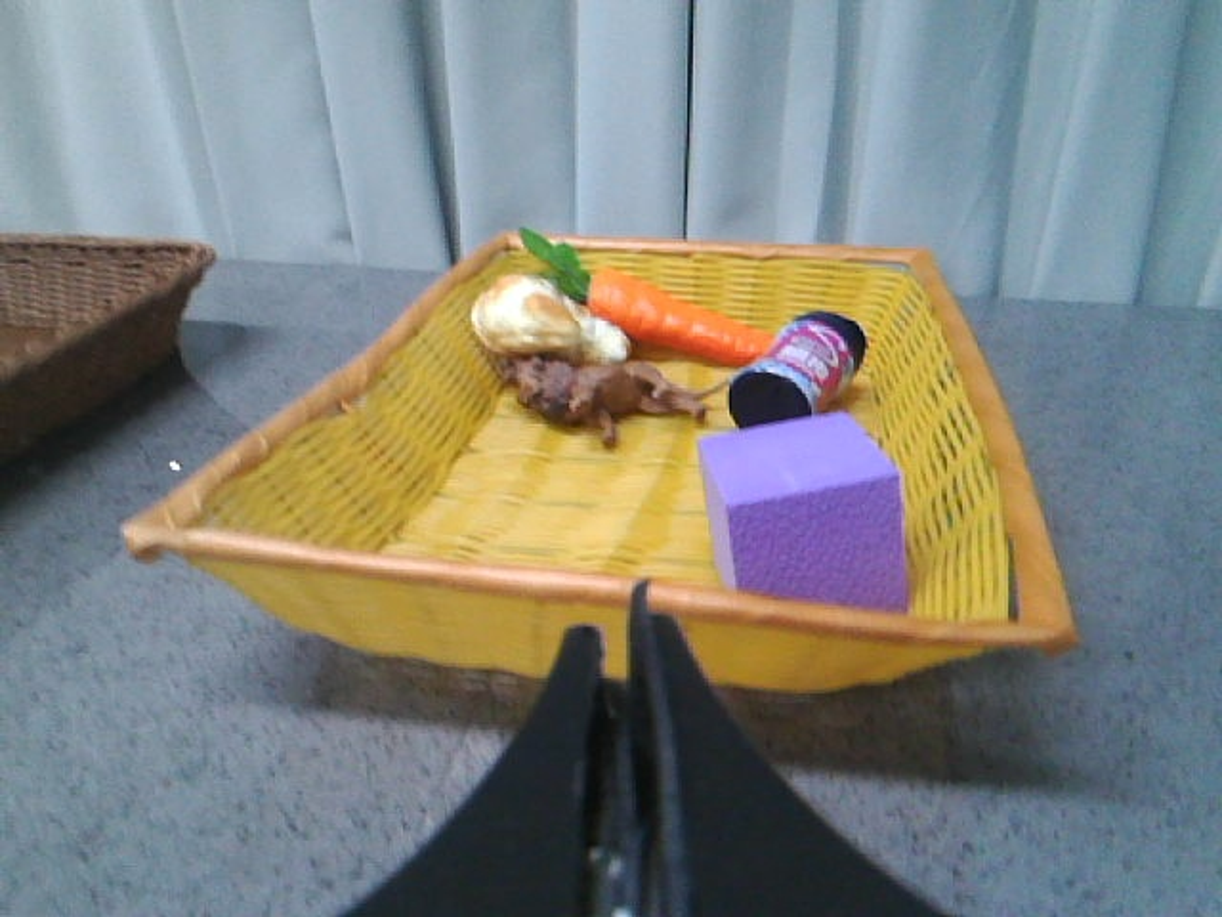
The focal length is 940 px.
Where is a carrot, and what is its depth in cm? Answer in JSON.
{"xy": [652, 316], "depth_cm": 57.3}
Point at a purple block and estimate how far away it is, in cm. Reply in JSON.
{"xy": [804, 497], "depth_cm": 31.5}
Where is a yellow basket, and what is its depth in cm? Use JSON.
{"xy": [405, 514], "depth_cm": 42.9}
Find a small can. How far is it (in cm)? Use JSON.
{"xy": [812, 362], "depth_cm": 48.3}
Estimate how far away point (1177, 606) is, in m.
0.39
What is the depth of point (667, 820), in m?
0.07
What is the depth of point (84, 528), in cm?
45.2
